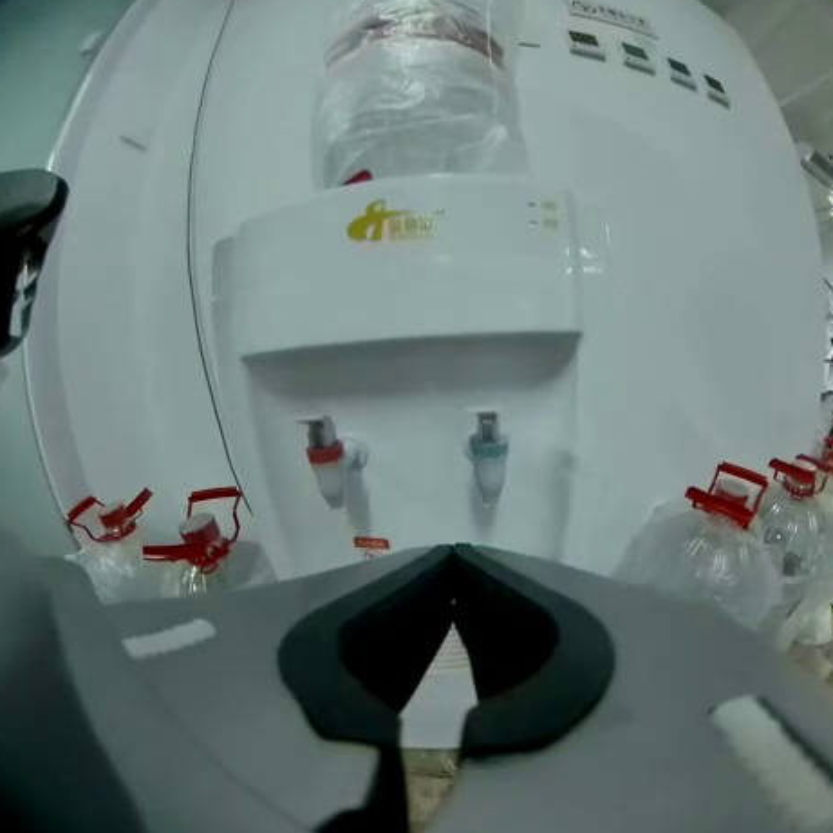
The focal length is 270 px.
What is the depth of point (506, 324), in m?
0.159
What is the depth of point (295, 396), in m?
0.198
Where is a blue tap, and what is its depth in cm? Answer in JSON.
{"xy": [488, 454], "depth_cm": 15.9}
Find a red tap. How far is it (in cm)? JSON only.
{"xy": [327, 456], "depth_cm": 16.2}
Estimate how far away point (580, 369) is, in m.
0.179
